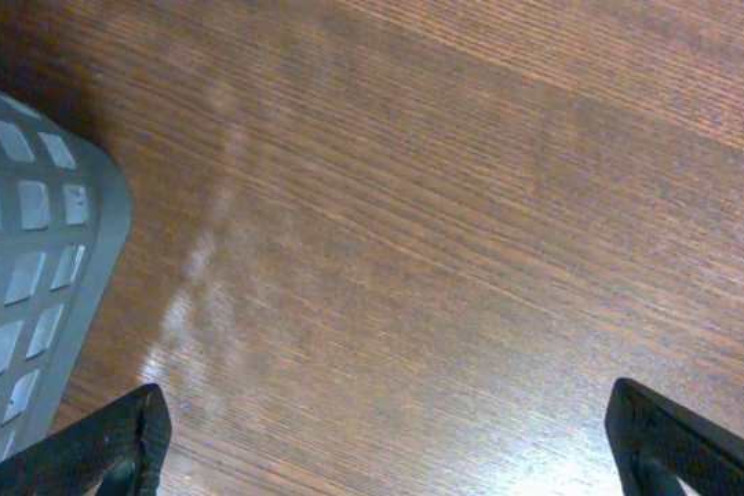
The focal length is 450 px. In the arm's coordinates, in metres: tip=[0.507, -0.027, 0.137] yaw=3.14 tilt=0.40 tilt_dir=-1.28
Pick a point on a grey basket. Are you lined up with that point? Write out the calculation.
Grey basket: at (39, 194)
Spot straight below the gripper: (420, 292)
Gap right in the picture ≈ -0.149 m
Gap up in the picture ≈ 0.048 m
Picture right, in the arm's axes = (cos(yaw), sin(yaw)) = (cos(3.14), sin(3.14)) = (-1.000, 0.002)
Picture up, in the arm's axes = (-sin(yaw), cos(yaw)) = (-0.002, -1.000)
Move = gap right · picture right + gap up · picture up = -0.149 · (-1.000, 0.002) + 0.048 · (-0.002, -1.000) = (0.149, -0.048) m
Target = tip + move = (0.507, -0.027) + (0.149, -0.048) = (0.656, -0.075) m
Length of the move = √(0.149² + (-0.048)²) = 0.157 m
Lined up (within 0.02 m)? 0.157 ≥ 0.02, so no
